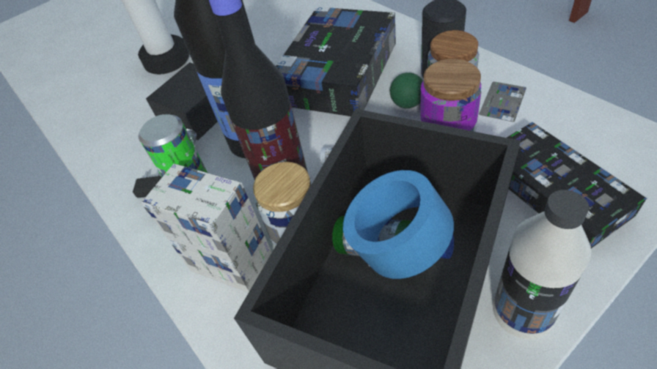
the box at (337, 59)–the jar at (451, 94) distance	244mm
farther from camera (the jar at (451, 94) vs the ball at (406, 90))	The ball
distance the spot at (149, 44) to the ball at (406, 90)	503mm
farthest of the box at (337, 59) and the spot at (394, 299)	The box at (337, 59)
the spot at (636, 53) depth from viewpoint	1975mm
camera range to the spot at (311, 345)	405mm
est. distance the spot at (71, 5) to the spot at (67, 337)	997mm
